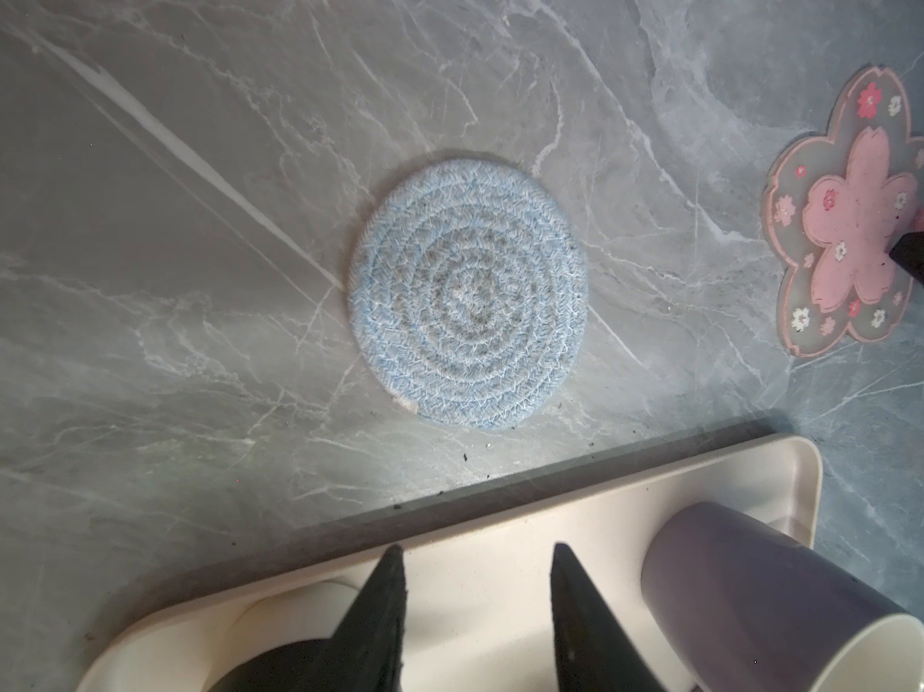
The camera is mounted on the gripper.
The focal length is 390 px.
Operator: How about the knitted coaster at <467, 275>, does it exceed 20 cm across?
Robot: nope
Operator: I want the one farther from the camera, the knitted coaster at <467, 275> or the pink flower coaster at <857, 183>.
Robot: the pink flower coaster
